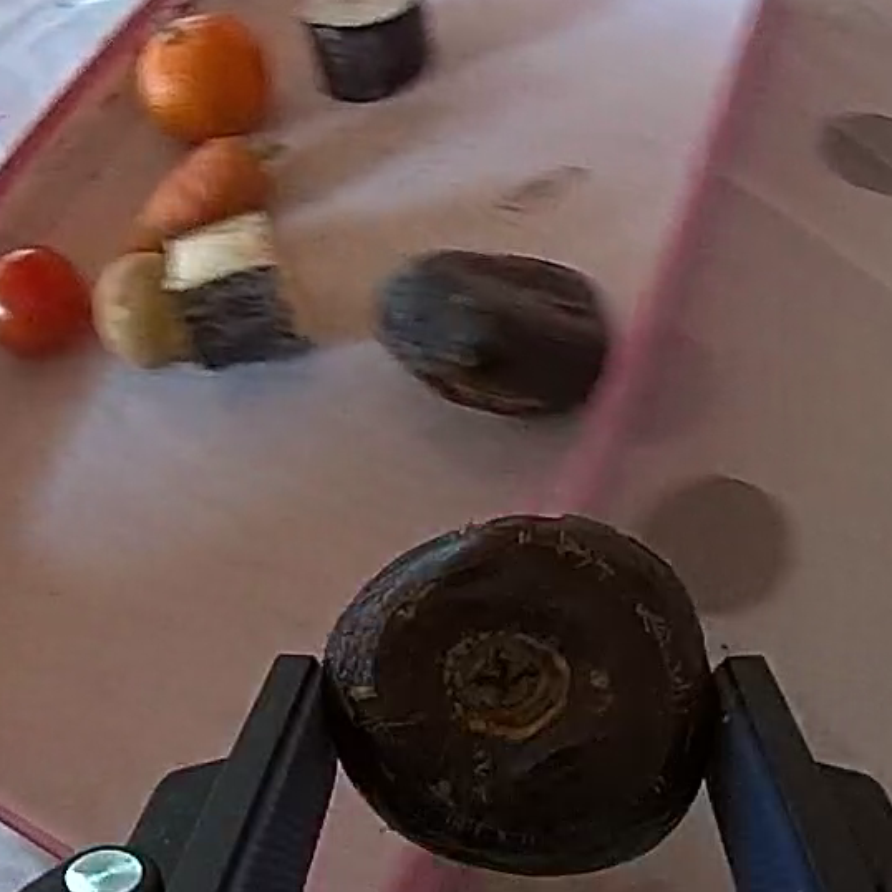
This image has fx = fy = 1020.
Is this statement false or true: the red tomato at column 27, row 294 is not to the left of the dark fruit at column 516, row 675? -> false
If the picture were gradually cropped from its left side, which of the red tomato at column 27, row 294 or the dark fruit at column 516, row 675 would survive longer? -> the dark fruit
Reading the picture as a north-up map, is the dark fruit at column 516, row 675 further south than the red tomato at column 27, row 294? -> yes
